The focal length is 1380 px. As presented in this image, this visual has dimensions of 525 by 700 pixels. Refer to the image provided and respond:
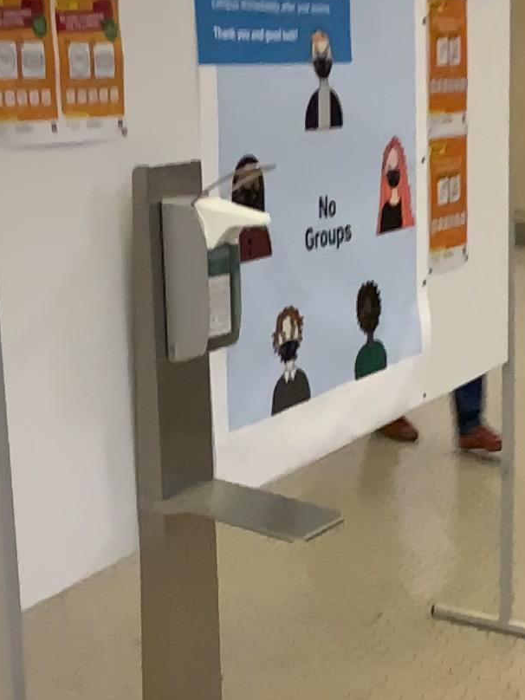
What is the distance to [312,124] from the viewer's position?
256 cm

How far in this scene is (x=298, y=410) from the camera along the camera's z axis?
2.62 m

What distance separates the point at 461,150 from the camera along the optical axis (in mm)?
3127

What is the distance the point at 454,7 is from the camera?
9.92 feet

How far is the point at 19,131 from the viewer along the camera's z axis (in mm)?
1893

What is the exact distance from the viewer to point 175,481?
2157 millimetres

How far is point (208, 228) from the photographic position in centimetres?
207

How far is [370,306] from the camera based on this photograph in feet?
9.25

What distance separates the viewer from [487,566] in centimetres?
402

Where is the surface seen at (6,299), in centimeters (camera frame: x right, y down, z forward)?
(-34, -7, 187)
